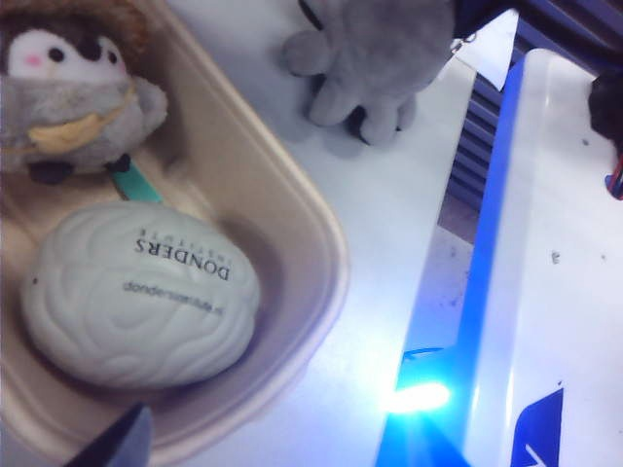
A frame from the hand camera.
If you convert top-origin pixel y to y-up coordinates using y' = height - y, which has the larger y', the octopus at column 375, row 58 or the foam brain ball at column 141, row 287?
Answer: The octopus
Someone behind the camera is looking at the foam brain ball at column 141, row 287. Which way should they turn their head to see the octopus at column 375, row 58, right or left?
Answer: Right
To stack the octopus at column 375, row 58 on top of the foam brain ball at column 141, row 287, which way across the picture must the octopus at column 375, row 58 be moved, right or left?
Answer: Left
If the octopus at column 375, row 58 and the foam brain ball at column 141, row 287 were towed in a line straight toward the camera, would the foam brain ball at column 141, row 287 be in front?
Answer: Yes
